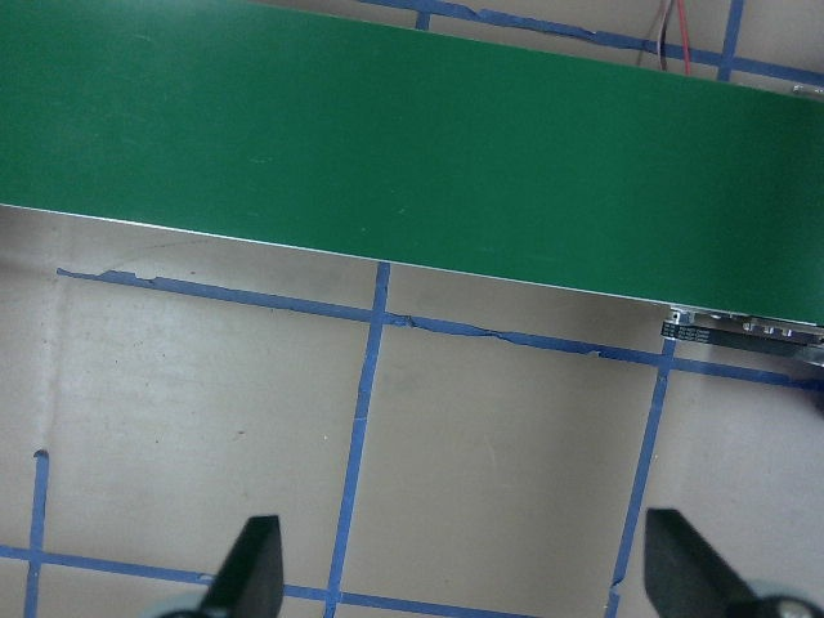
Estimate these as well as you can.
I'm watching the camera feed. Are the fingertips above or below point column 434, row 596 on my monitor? Above
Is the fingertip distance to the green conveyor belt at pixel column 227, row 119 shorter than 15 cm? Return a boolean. False
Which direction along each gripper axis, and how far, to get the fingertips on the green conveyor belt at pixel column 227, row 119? Left by 13.4 cm, up by 15.5 cm, forward by 24.6 cm
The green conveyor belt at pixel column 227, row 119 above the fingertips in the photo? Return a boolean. True
